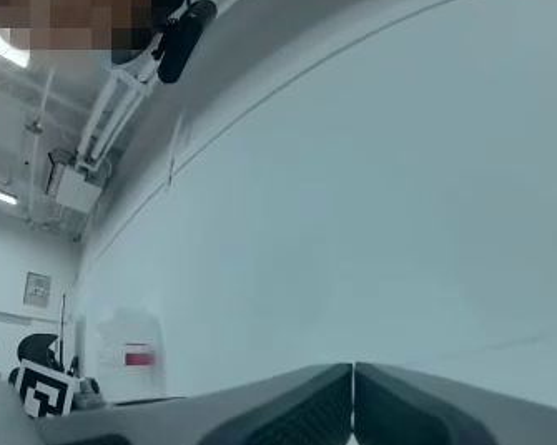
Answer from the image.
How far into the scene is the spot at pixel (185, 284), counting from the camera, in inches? 38.2
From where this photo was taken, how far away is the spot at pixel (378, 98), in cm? 59.5
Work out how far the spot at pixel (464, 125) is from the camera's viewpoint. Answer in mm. 412
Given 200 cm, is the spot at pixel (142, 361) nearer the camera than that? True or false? True
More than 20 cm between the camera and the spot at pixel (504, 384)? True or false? True
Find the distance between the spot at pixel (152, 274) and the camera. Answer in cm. 123.9
